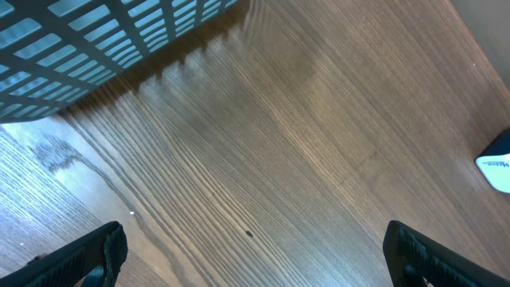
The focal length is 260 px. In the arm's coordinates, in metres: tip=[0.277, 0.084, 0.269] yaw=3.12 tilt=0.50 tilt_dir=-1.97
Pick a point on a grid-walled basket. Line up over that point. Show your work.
Grid-walled basket: at (73, 41)
Where the gripper would land: (215, 168)
Gap right in the picture ≈ -0.108 m
Gap up in the picture ≈ 0.106 m
Picture right, in the arm's axes = (cos(yaw), sin(yaw)) = (cos(3.12), sin(3.12)) = (-1.000, 0.022)
Picture up, in the arm's axes = (-sin(yaw), cos(yaw)) = (-0.022, -1.000)
Move = gap right · picture right + gap up · picture up = -0.108 · (-1.000, 0.022) + 0.106 · (-0.022, -1.000) = (0.106, -0.108) m
Target = tip + move = (0.277, 0.084) + (0.106, -0.108) = (0.383, -0.024) m
Length of the move = √(0.106² + (-0.108)²) = 0.151 m
Lined up before the move (within 0.02 m)? 0.151 ≥ 0.02, so no
